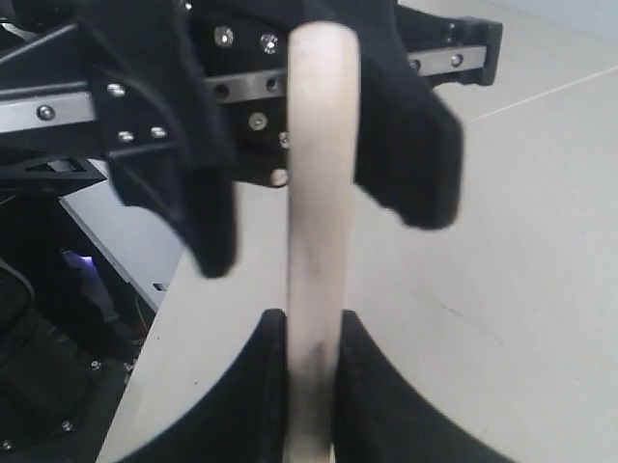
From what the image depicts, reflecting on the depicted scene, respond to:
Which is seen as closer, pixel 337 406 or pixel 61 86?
pixel 337 406

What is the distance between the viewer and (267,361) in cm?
9.0

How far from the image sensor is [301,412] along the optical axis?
0.307ft

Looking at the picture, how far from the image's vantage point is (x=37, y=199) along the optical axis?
147.9 centimetres

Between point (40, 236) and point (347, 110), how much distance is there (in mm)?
1781

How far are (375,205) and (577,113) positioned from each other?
278mm

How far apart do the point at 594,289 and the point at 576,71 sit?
1.469 ft

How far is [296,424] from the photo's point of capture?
0.312 feet

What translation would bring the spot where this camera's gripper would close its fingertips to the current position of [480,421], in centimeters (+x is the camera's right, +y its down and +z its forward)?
(11.8, 11.0, 20.7)

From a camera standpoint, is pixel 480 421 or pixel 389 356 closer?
pixel 480 421

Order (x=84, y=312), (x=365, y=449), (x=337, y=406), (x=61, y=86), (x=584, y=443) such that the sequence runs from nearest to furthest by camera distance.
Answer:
(x=365, y=449) → (x=337, y=406) → (x=61, y=86) → (x=584, y=443) → (x=84, y=312)

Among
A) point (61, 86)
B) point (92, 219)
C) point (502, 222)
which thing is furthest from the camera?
point (92, 219)

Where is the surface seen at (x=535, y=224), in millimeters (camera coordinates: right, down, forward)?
(222, 10, 467)

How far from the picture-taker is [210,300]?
0.589m

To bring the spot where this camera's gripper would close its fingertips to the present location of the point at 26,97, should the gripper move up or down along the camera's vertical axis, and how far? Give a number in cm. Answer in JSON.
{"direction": "up", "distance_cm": 6.5}

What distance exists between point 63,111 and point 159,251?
137.9 cm

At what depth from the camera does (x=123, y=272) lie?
150.7cm

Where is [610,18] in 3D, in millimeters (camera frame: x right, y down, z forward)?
(448, -288, 709)

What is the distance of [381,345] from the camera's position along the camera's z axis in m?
0.417

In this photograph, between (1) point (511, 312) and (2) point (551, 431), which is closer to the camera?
(2) point (551, 431)

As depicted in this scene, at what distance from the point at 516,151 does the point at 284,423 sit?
1.854ft

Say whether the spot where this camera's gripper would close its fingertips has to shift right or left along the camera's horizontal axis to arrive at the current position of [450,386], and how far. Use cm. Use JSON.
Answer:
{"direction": "right", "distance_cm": 10.7}

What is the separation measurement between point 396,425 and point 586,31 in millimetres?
906

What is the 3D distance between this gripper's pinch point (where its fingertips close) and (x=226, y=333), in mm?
422

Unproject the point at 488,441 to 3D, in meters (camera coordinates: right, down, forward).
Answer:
(0.118, 0.149, 0.314)

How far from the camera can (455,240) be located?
0.494m

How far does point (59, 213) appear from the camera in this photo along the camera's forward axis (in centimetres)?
148.3
